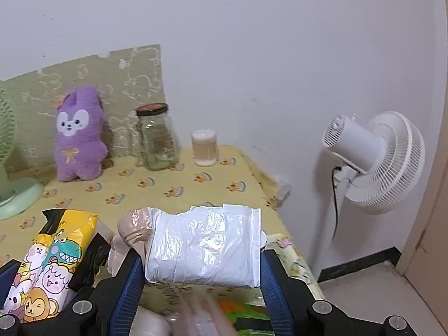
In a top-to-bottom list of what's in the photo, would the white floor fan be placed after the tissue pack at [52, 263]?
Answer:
No
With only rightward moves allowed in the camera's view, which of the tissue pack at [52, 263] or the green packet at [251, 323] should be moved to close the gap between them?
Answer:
The tissue pack
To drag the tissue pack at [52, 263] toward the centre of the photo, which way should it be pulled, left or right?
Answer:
Right
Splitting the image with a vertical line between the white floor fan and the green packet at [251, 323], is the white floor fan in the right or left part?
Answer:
Right
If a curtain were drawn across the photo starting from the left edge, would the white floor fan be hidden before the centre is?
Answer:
No
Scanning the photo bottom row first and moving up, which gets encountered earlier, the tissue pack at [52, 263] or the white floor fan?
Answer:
The tissue pack
